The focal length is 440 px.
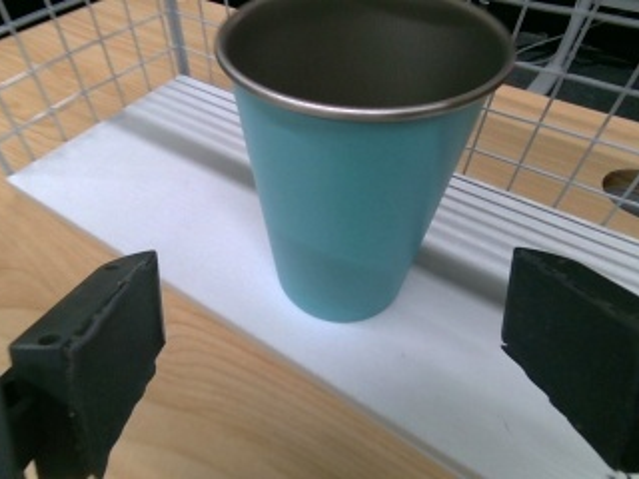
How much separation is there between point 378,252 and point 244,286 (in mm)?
80

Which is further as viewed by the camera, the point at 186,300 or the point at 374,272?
the point at 186,300

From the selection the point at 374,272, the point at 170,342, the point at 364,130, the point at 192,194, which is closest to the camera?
the point at 364,130

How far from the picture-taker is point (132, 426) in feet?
0.591

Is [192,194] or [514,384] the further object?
[192,194]

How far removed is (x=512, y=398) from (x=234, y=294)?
0.129 m

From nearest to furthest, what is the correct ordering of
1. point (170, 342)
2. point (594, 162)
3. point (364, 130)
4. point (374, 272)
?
point (364, 130) < point (374, 272) < point (170, 342) < point (594, 162)

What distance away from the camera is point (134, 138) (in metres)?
0.293

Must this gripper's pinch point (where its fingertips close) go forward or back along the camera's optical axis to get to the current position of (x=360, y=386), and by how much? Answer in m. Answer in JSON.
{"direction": "forward", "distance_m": 0.068}

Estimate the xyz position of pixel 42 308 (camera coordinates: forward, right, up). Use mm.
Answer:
(216, -143, -36)

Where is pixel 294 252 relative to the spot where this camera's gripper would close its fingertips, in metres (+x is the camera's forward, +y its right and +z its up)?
(0.058, -0.013, 0.001)

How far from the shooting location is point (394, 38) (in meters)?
0.160

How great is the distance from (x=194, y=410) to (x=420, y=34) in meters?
0.174

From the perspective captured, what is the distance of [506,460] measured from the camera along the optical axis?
16.3 cm

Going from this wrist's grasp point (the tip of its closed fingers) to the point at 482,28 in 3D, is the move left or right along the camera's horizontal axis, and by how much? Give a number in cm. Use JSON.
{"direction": "right", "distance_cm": 4.8}

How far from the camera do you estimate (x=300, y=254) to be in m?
0.170

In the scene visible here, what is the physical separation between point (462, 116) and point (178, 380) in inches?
6.28

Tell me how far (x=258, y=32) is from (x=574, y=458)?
0.629ft

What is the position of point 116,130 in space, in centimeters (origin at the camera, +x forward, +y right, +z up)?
(29.9, -14.4, 7.7)

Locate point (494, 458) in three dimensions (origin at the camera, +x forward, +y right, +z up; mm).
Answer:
(164, 64, -81)

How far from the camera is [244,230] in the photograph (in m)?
0.239

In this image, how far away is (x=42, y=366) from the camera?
5.9 cm

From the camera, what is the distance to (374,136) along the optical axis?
0.119 metres

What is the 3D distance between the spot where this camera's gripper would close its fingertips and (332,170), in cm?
3.2

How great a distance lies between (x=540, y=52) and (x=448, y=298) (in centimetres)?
192.9

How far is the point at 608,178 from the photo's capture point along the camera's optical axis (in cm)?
30.4
